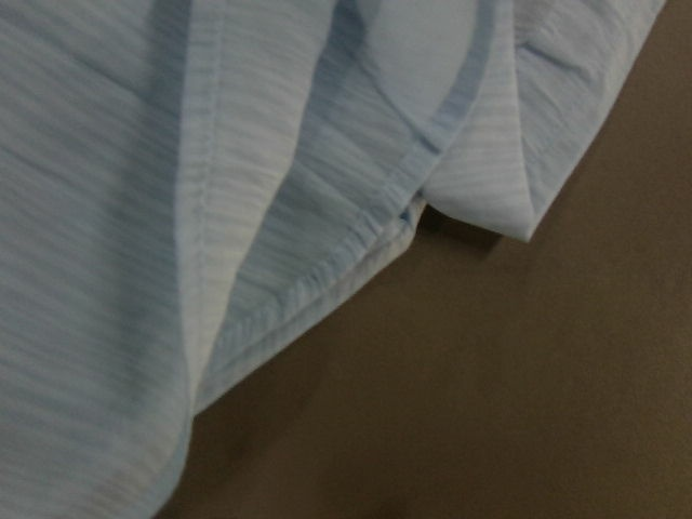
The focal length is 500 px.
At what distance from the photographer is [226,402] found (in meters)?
0.16

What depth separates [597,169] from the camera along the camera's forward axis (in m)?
0.19

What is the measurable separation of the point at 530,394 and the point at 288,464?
9.4 centimetres

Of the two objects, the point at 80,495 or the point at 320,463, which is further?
the point at 320,463

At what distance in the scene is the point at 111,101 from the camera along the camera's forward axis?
143 mm

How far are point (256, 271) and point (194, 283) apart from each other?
0.02 meters

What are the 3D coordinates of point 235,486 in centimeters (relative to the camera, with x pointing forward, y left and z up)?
(16.2, 3.6, -7.4)

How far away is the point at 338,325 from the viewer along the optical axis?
169 mm

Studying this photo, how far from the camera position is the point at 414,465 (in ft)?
0.59

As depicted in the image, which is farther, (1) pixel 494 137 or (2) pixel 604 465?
(2) pixel 604 465

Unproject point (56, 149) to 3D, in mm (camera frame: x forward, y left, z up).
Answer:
(140, 82, 30)

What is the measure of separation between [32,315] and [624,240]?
207 mm

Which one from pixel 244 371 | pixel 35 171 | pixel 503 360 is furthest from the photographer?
pixel 503 360

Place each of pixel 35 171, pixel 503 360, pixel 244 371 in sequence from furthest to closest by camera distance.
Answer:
pixel 503 360 → pixel 244 371 → pixel 35 171

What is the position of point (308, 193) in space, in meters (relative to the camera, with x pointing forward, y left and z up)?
(0.158, 0.012, 0.021)

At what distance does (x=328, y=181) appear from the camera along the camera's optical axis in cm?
15.9

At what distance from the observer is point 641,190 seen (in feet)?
0.65

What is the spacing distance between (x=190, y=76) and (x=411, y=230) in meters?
0.08

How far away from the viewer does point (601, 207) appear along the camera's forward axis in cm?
19.3

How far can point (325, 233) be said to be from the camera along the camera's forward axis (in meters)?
0.16

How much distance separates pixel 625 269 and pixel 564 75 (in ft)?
0.26

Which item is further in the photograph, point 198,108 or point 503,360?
point 503,360

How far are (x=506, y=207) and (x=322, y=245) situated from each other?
0.06 m
